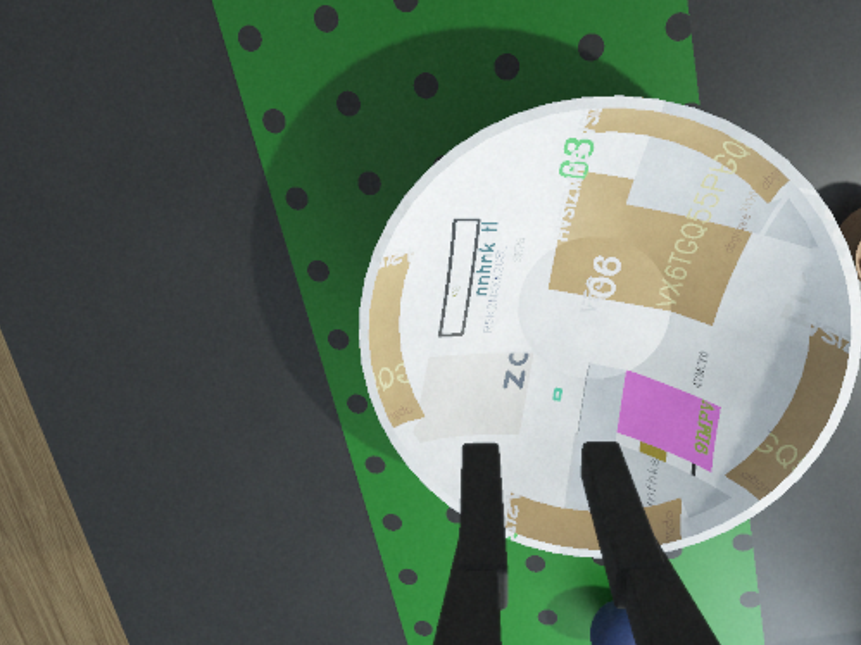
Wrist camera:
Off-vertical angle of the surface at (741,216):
50 degrees
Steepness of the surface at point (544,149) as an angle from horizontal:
45 degrees
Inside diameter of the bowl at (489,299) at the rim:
22.5 centimetres
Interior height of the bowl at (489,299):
6.2 centimetres
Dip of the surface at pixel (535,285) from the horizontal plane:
0 degrees
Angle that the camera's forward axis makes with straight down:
23 degrees
